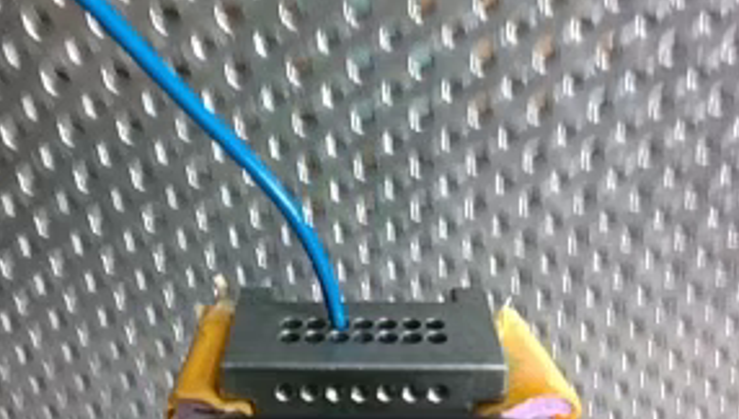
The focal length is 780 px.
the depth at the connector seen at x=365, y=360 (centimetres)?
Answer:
It's 11.1 cm away.
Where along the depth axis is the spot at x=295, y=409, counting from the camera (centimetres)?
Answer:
Its depth is about 11.3 cm.
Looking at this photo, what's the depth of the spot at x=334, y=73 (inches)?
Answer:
Roughly 10.1 in from the viewpoint.
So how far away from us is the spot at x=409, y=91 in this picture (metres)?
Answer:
Somewhere near 0.262 m.
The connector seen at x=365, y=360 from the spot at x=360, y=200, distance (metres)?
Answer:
Roughly 0.180 m in a straight line.
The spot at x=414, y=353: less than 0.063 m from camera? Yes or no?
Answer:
no
